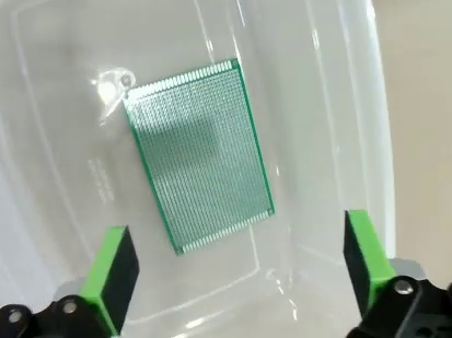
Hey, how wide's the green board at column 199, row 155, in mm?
82
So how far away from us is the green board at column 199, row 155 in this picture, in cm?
26.9
